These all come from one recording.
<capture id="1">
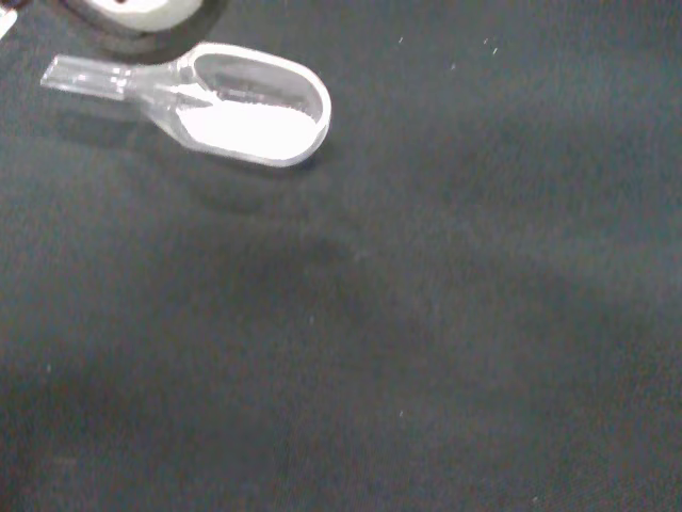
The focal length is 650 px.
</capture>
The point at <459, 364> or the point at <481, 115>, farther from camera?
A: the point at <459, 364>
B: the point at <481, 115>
B
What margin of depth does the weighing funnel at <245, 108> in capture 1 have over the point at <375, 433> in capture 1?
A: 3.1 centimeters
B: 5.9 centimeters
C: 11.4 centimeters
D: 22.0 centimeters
B
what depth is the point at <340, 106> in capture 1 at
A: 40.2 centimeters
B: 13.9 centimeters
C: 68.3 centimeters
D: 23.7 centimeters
D
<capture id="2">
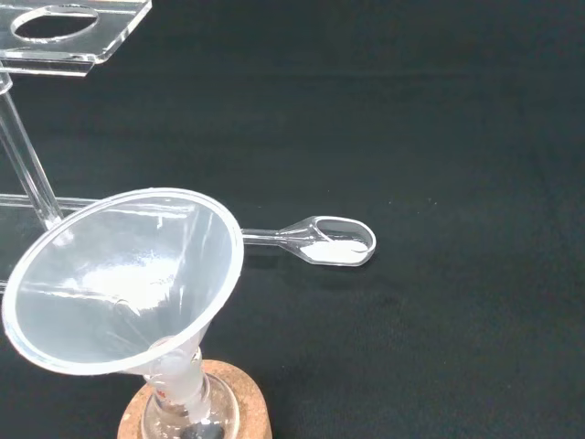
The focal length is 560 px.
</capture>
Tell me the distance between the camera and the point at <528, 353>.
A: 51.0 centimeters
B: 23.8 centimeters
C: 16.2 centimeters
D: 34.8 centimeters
D
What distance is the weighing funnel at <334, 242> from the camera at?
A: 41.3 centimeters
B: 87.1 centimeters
A
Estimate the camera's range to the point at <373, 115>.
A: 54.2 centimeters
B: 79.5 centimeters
A
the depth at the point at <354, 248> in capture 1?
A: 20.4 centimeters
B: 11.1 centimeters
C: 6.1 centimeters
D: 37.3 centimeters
A
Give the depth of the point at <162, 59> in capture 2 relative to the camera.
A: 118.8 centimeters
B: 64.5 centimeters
B
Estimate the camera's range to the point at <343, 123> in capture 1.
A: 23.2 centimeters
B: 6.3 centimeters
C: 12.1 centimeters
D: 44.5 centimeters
A
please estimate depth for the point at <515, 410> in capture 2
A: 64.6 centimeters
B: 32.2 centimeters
B
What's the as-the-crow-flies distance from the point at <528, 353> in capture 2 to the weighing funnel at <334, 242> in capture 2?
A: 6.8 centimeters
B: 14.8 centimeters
B
